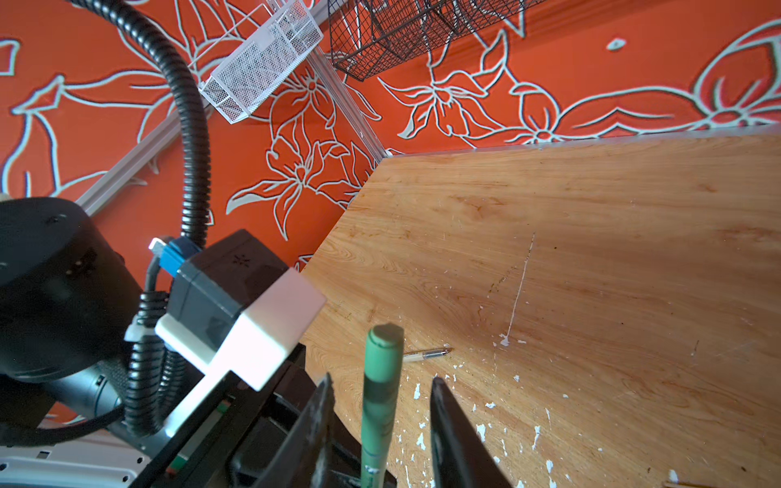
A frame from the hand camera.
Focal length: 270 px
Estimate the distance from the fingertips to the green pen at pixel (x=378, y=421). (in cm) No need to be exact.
Around 1cm to the green pen at pixel (x=378, y=421).

